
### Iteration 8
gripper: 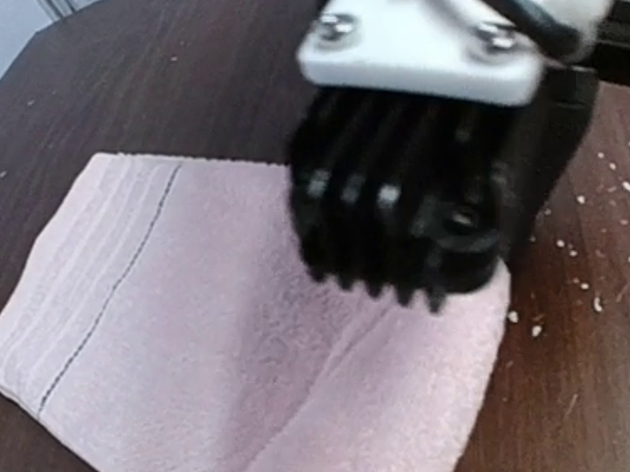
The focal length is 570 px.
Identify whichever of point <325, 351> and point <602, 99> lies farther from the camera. point <602, 99>

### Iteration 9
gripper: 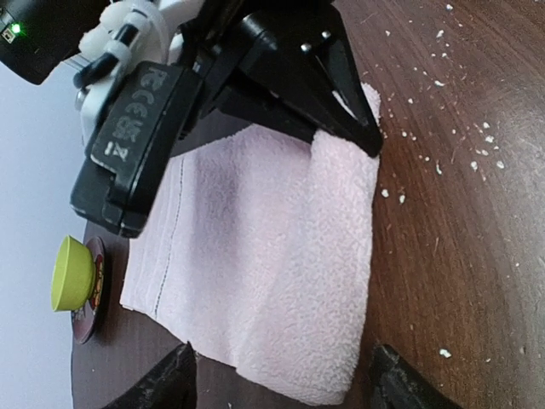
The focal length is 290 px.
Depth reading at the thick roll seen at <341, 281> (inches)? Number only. 4.0
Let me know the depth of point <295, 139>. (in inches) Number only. 6.7
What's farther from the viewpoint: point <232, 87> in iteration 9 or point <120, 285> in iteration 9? point <120, 285> in iteration 9
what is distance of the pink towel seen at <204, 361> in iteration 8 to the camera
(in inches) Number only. 8.5
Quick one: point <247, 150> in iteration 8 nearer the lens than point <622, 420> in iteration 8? nope
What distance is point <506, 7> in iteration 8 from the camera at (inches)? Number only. 3.0
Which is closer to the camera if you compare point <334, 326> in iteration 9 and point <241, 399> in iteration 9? point <334, 326> in iteration 9
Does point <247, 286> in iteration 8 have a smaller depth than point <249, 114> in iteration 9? nope
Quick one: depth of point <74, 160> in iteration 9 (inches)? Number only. 19.9
